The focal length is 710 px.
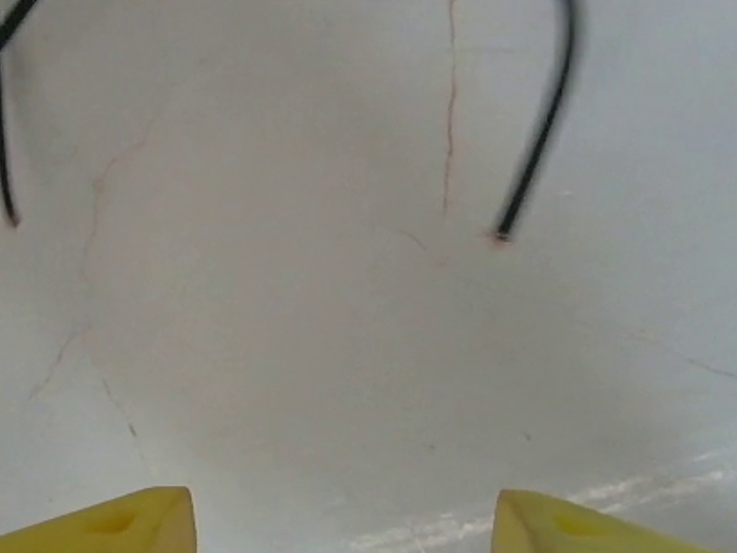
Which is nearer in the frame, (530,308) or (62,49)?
(530,308)

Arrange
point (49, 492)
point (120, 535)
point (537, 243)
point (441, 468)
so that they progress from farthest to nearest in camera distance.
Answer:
point (49, 492), point (441, 468), point (537, 243), point (120, 535)

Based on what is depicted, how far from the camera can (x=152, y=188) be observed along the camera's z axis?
0.631ft

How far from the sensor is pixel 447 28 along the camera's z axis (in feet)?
0.502

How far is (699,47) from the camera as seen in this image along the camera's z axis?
136mm

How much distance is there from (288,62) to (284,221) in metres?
0.039

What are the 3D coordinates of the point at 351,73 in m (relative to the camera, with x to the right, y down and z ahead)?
(-0.004, -0.047, 0.163)

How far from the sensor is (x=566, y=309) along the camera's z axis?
157 millimetres

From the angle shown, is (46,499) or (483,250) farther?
(46,499)

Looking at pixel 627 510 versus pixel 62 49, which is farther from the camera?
pixel 62 49

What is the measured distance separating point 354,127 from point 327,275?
37mm

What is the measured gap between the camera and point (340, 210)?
17.2 cm

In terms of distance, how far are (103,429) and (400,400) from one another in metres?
0.103

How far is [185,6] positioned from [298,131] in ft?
0.146

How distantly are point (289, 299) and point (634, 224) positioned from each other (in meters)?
0.085

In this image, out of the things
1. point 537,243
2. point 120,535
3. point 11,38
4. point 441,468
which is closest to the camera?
point 120,535

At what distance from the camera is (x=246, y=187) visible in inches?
7.11

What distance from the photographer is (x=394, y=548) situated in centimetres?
18.8

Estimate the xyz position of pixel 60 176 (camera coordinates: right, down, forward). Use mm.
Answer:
(-91, -30, 205)

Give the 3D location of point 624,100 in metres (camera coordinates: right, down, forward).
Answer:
(0.051, -0.035, 0.143)

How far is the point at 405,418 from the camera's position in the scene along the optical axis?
0.584 feet

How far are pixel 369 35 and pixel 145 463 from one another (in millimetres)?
144

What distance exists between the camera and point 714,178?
5.51 inches
